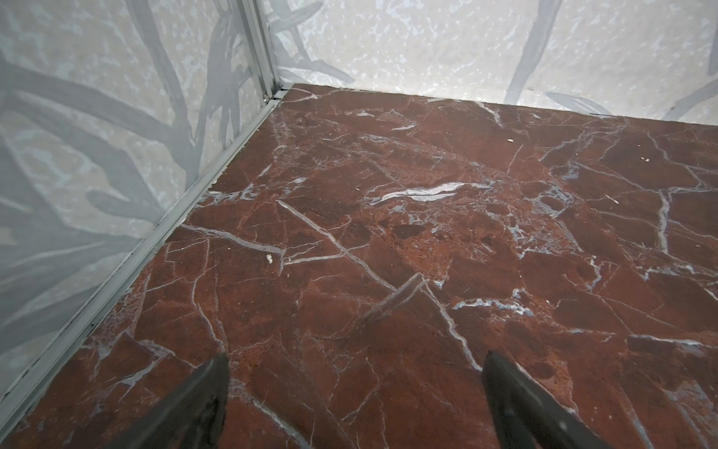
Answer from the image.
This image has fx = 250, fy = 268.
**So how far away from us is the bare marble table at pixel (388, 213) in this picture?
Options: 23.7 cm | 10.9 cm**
23.7 cm

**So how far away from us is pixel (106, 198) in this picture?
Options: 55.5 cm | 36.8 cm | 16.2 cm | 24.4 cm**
24.4 cm

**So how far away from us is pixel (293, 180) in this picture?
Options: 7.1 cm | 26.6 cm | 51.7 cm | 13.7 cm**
26.6 cm

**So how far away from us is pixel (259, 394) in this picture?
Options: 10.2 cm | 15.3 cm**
15.3 cm

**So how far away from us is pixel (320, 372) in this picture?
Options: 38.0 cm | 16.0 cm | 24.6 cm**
16.0 cm

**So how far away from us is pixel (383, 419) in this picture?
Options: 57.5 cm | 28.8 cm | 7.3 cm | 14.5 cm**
14.5 cm

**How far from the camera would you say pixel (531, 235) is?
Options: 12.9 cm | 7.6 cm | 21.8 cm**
21.8 cm

